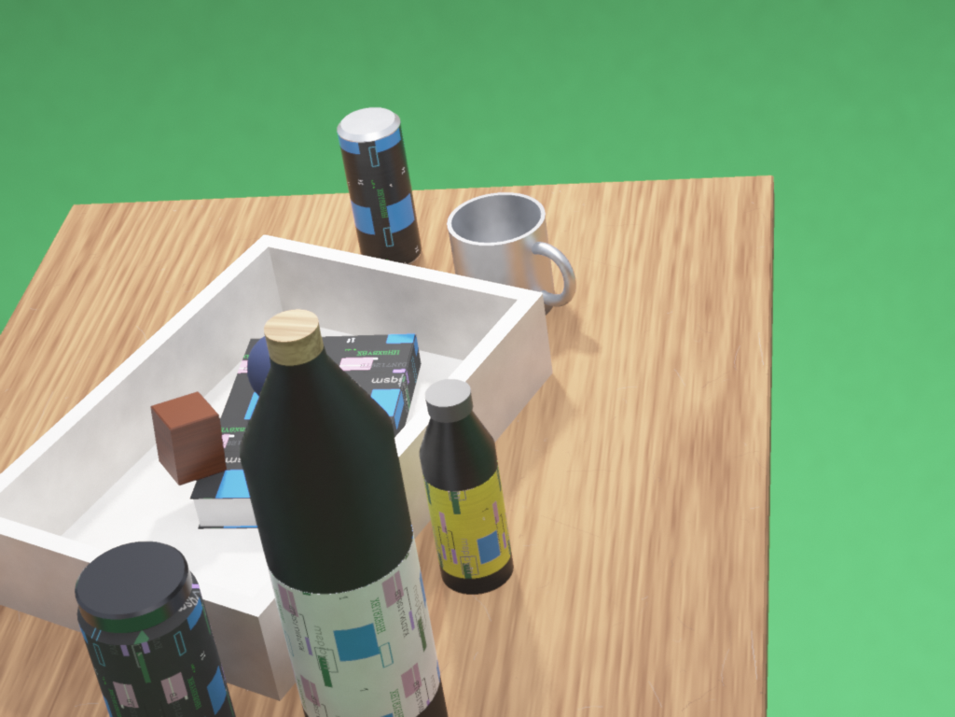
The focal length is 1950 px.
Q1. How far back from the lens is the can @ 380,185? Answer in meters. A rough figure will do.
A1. I'd say 1.6 meters.

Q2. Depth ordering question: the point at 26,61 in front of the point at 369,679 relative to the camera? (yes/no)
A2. no

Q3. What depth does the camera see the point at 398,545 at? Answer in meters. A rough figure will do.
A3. It's about 1.1 meters away.

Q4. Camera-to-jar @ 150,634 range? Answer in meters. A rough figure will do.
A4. Around 1.1 meters.

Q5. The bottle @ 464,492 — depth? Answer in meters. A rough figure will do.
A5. Looks like 1.3 meters.

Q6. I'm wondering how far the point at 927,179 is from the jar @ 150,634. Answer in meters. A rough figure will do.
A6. They're about 2.5 meters apart.

